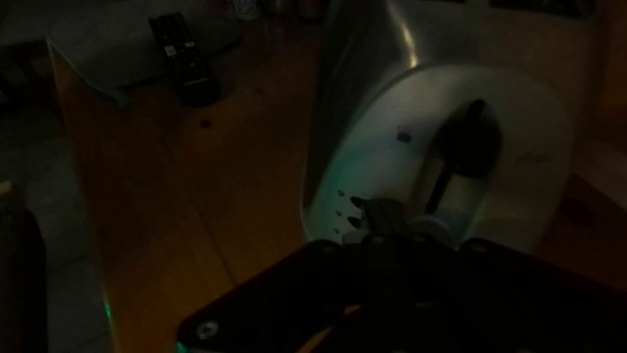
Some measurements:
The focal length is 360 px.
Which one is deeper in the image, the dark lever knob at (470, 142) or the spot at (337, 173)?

spot at (337, 173)

